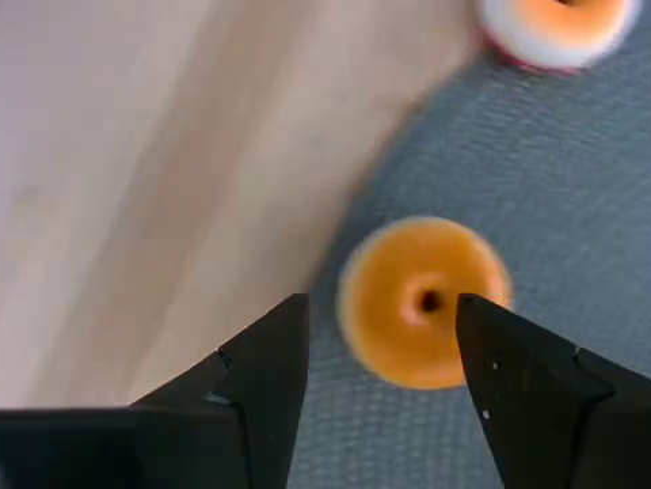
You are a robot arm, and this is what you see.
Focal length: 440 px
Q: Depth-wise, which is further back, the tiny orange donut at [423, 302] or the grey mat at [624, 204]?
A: grey mat
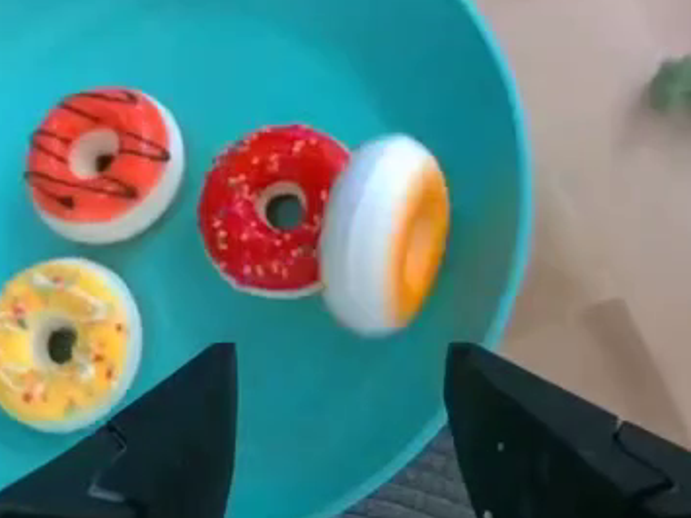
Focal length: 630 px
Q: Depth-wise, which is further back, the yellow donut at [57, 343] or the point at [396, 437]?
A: yellow donut at [57, 343]
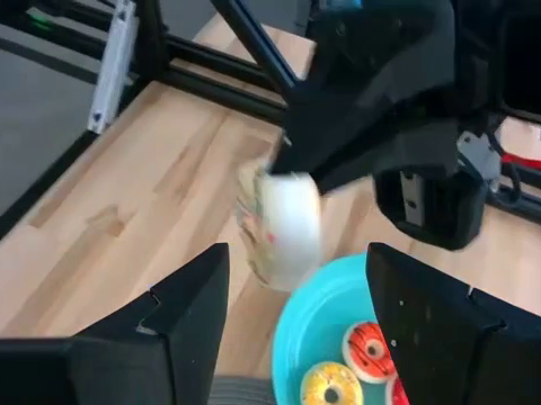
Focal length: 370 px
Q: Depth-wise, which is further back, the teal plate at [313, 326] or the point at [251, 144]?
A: point at [251, 144]
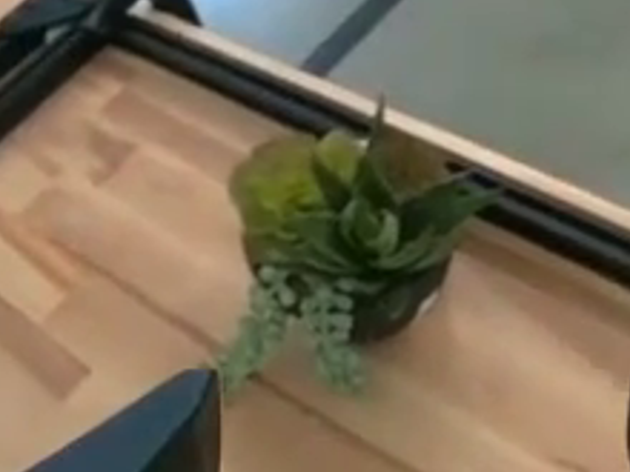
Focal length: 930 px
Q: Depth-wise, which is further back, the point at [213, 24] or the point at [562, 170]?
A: point at [213, 24]
